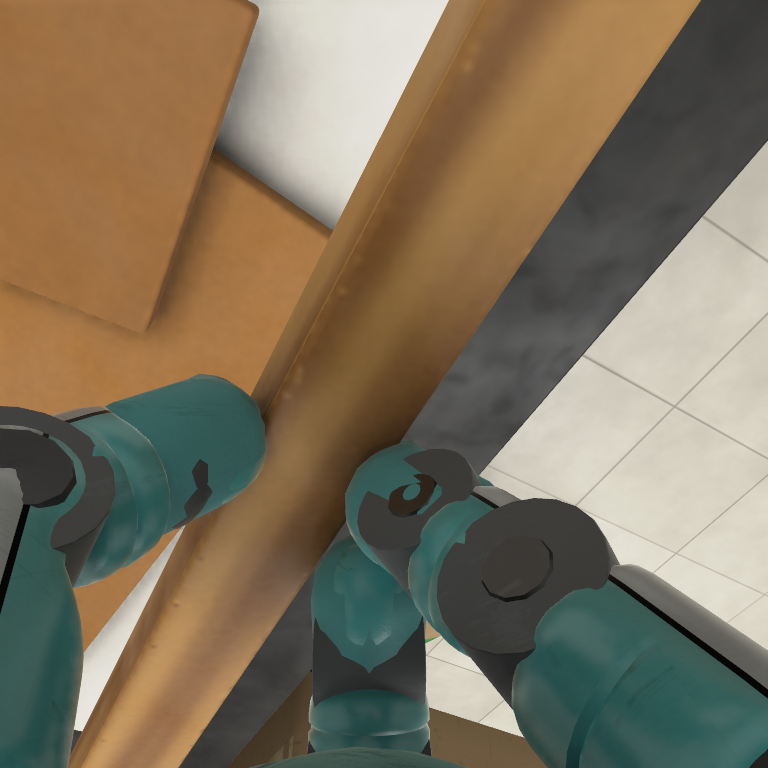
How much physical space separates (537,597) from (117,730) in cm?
13.7

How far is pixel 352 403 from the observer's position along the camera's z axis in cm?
11.1

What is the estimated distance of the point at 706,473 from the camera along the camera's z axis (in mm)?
1335

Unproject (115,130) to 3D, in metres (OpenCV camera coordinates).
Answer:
(-0.092, -0.087, 0.218)

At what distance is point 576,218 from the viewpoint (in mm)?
273

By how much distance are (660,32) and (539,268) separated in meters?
0.205

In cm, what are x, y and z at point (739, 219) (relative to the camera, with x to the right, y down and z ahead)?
(58.2, -26.9, 104.0)

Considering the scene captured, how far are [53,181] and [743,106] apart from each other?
26.3cm

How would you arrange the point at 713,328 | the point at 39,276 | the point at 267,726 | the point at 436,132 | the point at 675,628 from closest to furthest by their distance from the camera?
1. the point at 675,628
2. the point at 436,132
3. the point at 39,276
4. the point at 267,726
5. the point at 713,328

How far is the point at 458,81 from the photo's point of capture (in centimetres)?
8.2

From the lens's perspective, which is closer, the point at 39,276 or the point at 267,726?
the point at 39,276

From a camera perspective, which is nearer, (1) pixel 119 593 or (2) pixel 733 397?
(1) pixel 119 593

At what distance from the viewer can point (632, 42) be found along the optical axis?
83mm

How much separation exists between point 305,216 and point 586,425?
1.100m

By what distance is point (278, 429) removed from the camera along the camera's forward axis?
111 mm

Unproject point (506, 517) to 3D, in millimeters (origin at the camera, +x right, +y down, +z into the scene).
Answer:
(17, 18, 87)

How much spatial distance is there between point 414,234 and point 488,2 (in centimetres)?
3.0

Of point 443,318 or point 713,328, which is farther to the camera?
point 713,328

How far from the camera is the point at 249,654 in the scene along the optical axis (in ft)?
0.495

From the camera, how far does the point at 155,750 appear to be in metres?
0.170

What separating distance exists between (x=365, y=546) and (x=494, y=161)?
0.066 meters

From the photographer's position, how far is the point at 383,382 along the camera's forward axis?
0.109 meters

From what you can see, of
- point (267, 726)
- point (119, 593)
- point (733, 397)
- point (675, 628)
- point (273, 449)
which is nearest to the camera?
point (675, 628)
